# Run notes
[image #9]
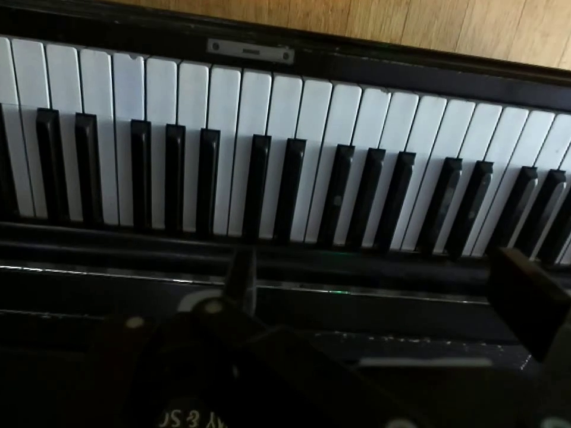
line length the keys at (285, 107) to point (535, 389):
29.5 centimetres.
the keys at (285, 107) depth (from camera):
34.5 centimetres.
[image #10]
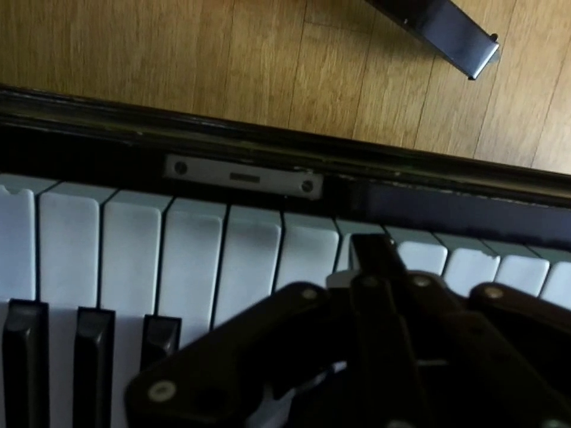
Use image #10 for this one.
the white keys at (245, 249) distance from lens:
17.9 centimetres.
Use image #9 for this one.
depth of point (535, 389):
7.7 centimetres.
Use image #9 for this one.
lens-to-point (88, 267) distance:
34.6 centimetres.
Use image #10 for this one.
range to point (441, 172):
21.7 centimetres.
